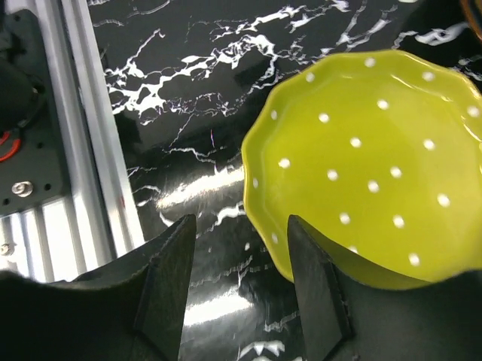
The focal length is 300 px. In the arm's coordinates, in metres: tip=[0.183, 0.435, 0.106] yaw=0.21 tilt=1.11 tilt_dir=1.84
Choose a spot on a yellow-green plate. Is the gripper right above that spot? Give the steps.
Yellow-green plate: pixel (362, 146)
Going straight down, the gripper lands at: (254, 234)
Offset right in the picture ≈ 0.087 m
Offset up in the picture ≈ 0.065 m
Picture right, in the arm's axes = (cos(yaw), sin(yaw)) = (cos(0.21), sin(0.21)) = (0.978, 0.208)
Picture up, in the arm's axes = (-sin(yaw), cos(yaw)) = (-0.208, 0.978)
Move = offset right × picture right + offset up × picture up = 0.087 × (0.978, 0.208) + 0.065 × (-0.208, 0.978) = (0.072, 0.082) m
New position = tip + move = (0.183, 0.435) + (0.072, 0.082) = (0.255, 0.517) m
Distance to move = √(0.072² + 0.082²) = 0.109 m
Lined up (within 0.02 m)? 0.109 ≥ 0.02, so no
